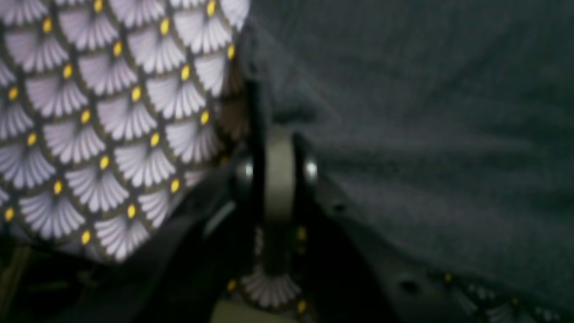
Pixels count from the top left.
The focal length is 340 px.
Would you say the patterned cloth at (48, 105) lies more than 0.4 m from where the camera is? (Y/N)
N
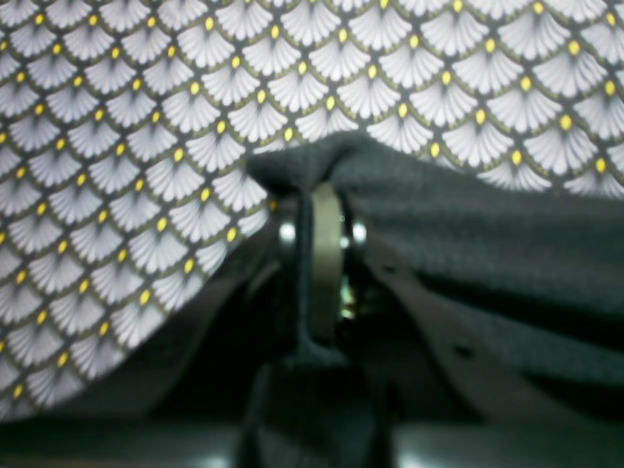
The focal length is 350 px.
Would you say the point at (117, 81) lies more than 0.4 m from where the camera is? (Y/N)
N
